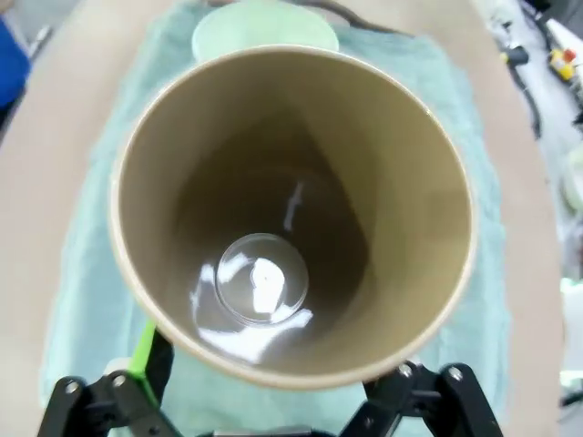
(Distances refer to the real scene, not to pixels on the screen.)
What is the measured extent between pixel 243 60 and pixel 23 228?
0.819 feet

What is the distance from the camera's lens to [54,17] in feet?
4.459

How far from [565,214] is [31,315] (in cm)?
80.7

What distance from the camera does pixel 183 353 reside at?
0.654ft

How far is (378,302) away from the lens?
0.330ft

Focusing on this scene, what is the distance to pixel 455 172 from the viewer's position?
72 mm

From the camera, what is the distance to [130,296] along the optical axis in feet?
0.661

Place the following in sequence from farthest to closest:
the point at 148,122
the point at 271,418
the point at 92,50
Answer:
1. the point at 92,50
2. the point at 271,418
3. the point at 148,122

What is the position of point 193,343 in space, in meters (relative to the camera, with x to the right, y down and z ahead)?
(-0.018, 0.023, 0.060)

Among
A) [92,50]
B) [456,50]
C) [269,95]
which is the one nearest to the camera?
[269,95]

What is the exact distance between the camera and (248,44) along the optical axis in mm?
235

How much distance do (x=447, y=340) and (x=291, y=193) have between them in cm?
17.7

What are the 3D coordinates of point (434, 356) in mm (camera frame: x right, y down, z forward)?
(111, 97, 214)

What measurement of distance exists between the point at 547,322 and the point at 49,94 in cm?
55.8

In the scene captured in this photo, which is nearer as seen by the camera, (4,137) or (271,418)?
(271,418)

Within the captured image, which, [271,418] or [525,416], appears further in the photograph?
[525,416]

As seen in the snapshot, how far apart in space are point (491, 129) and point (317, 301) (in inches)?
12.23

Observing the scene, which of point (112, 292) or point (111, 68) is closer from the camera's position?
point (112, 292)

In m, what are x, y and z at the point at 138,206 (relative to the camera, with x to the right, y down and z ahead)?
(-0.035, -0.005, 0.074)

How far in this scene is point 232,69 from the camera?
77 mm

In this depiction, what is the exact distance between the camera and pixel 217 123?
0.091 m

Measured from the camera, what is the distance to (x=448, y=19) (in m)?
0.383

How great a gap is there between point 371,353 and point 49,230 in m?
0.254
